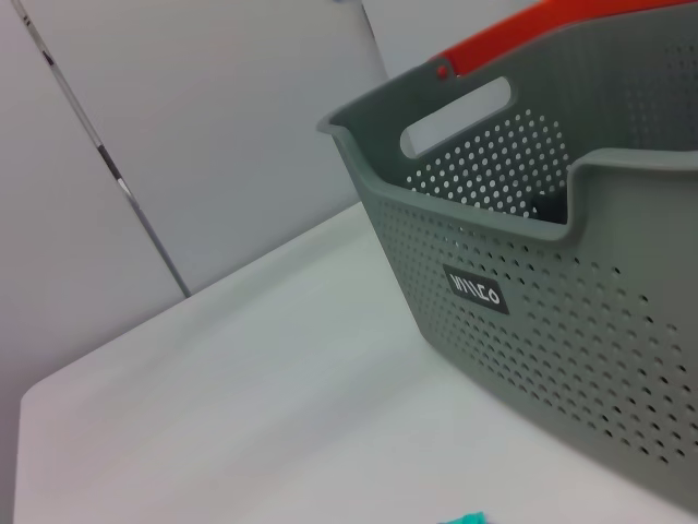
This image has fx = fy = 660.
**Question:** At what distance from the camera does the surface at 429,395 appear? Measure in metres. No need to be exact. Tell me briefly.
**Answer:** Roughly 0.48 meters from the viewpoint.

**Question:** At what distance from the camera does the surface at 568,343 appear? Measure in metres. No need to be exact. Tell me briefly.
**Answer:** Roughly 0.32 meters from the viewpoint.

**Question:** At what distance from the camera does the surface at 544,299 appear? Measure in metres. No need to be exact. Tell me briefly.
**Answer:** Roughly 0.31 meters from the viewpoint.

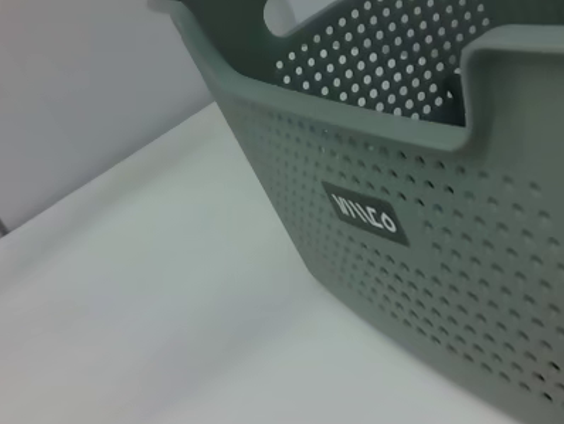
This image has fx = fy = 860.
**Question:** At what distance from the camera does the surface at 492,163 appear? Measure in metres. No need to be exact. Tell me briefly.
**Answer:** Roughly 0.26 meters from the viewpoint.

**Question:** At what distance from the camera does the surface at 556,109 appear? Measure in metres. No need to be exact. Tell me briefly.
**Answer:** Roughly 0.22 meters from the viewpoint.

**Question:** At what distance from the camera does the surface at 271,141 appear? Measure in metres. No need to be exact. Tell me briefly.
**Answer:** Roughly 0.41 meters from the viewpoint.

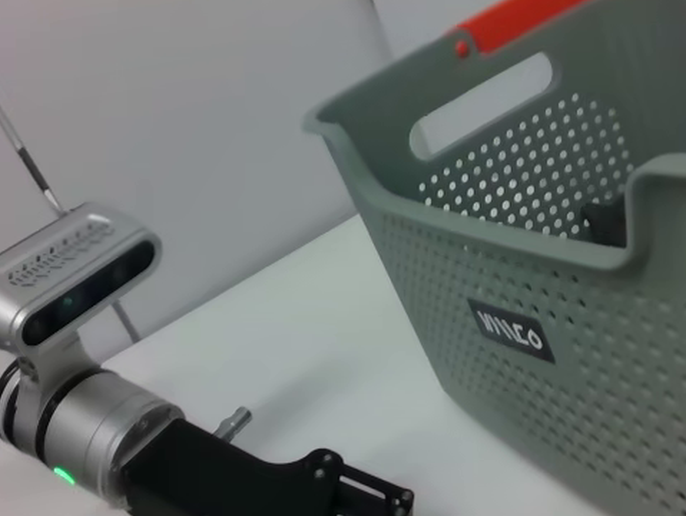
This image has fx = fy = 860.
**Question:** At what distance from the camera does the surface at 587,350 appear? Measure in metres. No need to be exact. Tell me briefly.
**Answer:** Roughly 0.33 meters from the viewpoint.

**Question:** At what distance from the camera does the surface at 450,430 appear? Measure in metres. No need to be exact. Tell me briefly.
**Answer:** Roughly 0.51 meters from the viewpoint.

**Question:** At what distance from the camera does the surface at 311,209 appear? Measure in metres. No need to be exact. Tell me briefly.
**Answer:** Roughly 0.93 meters from the viewpoint.

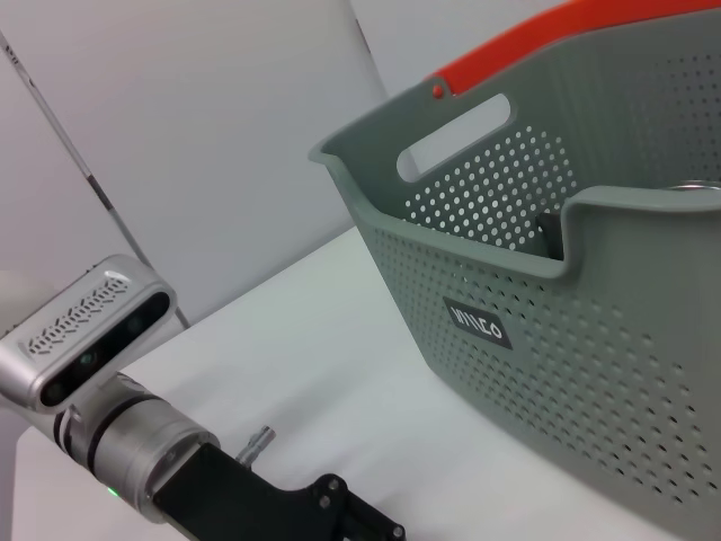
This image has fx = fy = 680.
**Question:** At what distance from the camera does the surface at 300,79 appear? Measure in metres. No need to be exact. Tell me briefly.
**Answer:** Roughly 0.86 meters from the viewpoint.

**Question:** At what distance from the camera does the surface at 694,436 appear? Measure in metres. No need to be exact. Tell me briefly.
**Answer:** Roughly 0.26 meters from the viewpoint.

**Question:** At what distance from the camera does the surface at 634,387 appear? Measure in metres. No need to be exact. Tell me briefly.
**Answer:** Roughly 0.28 meters from the viewpoint.

